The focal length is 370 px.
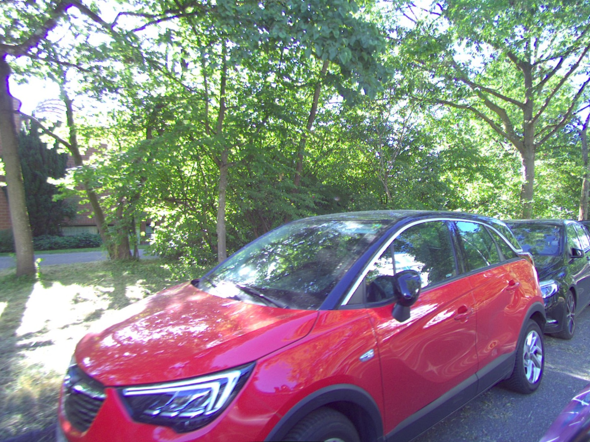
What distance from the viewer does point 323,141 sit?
11481mm

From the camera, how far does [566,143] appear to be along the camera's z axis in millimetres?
25143

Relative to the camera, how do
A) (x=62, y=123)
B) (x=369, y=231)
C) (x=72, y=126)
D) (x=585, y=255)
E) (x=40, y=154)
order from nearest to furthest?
(x=369, y=231), (x=585, y=255), (x=72, y=126), (x=62, y=123), (x=40, y=154)

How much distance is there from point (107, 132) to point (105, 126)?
334mm

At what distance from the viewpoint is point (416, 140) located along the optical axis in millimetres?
10669

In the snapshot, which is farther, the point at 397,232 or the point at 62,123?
the point at 62,123

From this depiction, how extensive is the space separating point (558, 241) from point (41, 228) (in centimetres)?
1869

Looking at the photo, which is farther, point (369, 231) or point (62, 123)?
point (62, 123)

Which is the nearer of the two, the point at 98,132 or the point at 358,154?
the point at 98,132

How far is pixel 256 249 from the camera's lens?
9.32 ft

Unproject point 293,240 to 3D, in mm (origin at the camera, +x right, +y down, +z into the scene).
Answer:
(-7, 134, 2629)

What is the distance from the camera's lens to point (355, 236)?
237 centimetres

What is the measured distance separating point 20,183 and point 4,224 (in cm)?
996

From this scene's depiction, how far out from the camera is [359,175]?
12987 mm

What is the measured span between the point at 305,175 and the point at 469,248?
8.19 meters

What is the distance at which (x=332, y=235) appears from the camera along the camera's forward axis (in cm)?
247

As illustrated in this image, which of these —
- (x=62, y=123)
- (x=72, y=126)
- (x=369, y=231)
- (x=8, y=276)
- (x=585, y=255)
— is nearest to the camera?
(x=369, y=231)

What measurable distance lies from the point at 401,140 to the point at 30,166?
14.8 m

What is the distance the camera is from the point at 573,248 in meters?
5.28

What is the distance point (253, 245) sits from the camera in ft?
9.52

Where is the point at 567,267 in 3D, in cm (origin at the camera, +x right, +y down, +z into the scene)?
(354, 59, 480)

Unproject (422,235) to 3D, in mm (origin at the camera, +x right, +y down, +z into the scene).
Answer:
(893, 101, 2574)

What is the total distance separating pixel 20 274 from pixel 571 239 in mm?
10276
